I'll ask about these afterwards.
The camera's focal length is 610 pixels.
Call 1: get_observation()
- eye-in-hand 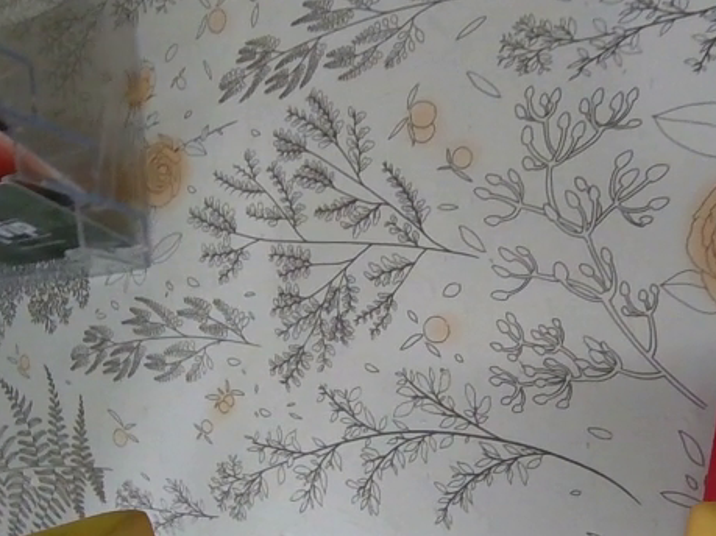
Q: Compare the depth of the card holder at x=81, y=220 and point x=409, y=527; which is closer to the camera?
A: point x=409, y=527
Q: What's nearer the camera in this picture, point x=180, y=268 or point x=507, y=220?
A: point x=507, y=220
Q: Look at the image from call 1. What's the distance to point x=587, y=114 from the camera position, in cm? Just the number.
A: 17.2
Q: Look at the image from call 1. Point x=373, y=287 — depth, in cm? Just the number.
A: 20.7
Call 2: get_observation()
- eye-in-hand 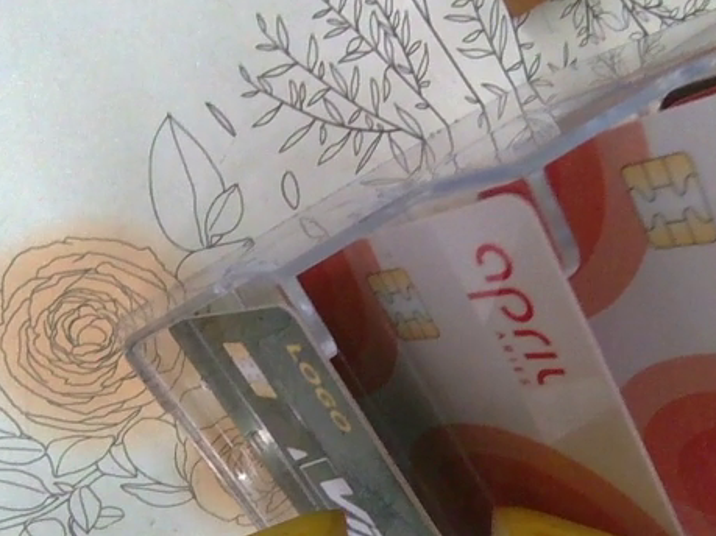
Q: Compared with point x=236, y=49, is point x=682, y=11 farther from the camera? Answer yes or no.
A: yes
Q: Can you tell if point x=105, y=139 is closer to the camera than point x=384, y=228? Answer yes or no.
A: no
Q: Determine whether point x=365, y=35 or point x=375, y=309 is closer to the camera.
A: point x=375, y=309
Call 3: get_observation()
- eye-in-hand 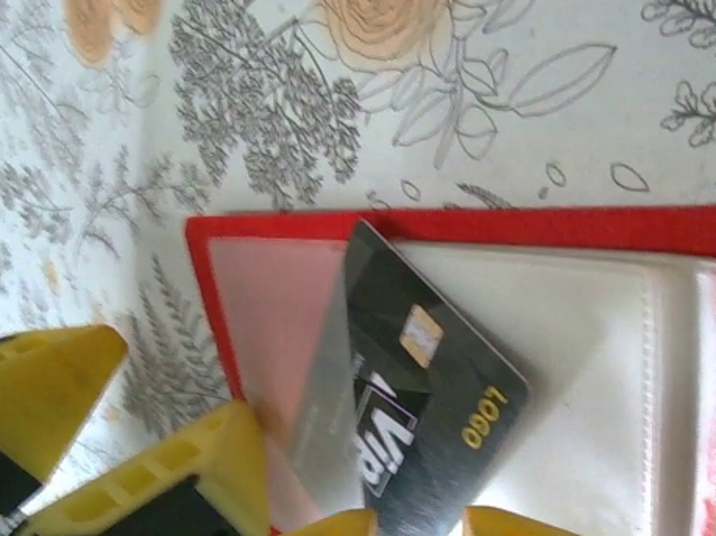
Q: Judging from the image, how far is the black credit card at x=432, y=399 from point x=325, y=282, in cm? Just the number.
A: 4.0
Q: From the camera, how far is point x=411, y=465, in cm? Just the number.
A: 13.0
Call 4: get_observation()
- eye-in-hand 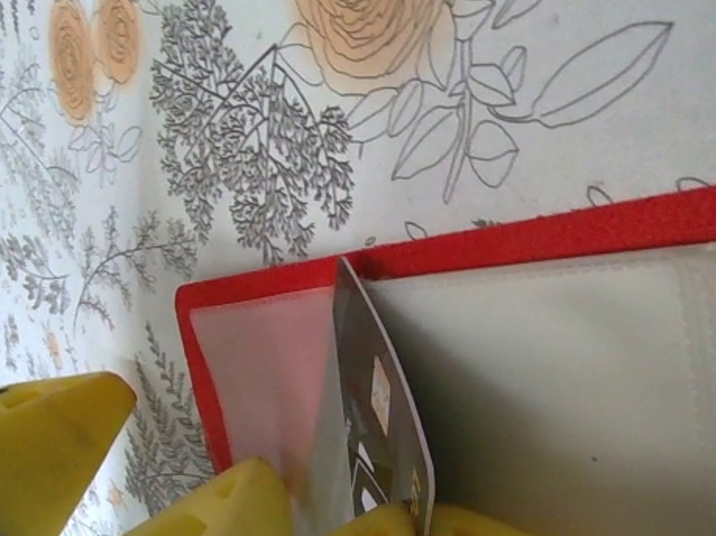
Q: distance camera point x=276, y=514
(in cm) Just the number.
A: 13.7
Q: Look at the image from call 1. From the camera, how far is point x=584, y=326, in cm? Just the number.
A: 17.0
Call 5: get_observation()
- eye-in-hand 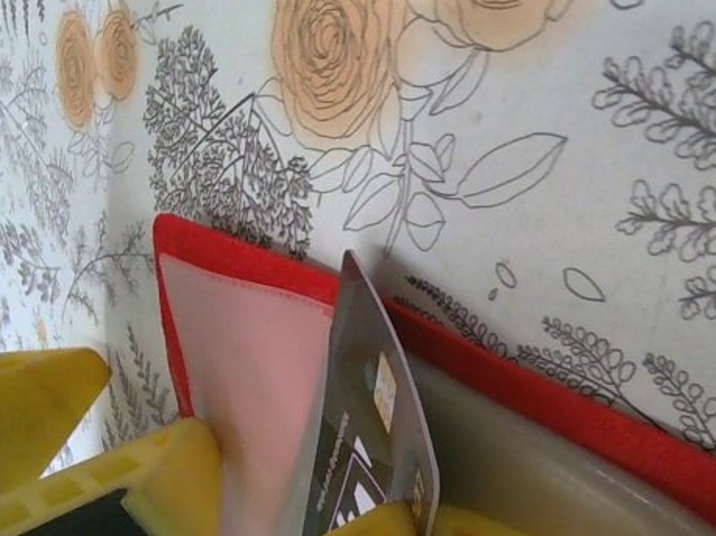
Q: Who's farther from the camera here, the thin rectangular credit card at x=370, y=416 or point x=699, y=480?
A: thin rectangular credit card at x=370, y=416
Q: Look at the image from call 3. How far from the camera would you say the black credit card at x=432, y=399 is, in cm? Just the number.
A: 12.2
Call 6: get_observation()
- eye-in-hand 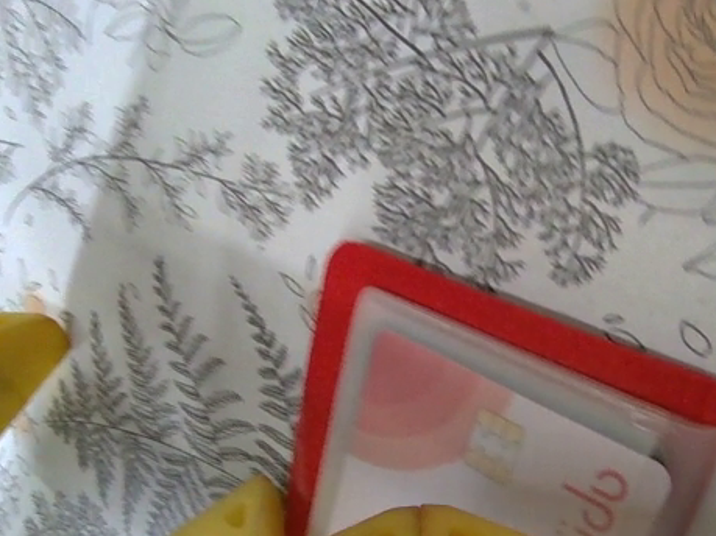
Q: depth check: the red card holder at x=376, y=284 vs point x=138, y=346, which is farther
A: point x=138, y=346
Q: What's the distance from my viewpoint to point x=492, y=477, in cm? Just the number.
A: 9.7
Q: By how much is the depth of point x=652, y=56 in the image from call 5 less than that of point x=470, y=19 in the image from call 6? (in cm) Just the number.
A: 3.1
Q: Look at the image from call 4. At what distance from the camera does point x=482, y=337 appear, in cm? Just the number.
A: 9.4
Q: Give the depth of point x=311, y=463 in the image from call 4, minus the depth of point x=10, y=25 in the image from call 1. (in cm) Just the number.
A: -17.6
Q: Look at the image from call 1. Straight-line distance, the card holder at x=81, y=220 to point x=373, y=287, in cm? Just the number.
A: 11.9
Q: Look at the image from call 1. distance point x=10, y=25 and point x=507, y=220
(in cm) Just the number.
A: 27.0
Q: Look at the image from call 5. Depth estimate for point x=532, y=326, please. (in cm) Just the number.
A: 8.9
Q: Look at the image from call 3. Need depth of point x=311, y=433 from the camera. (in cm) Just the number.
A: 16.4
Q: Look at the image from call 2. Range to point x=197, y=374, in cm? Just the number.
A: 12.5
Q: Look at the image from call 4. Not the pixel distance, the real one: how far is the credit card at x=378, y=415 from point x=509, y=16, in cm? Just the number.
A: 6.7
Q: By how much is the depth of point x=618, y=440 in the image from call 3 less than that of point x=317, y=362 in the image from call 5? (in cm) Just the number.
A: 3.3
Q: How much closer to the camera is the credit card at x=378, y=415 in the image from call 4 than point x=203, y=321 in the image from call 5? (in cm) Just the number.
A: 5.9
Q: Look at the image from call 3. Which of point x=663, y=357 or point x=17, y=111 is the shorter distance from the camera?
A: point x=663, y=357
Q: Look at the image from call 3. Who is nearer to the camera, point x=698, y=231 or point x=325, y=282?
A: point x=698, y=231
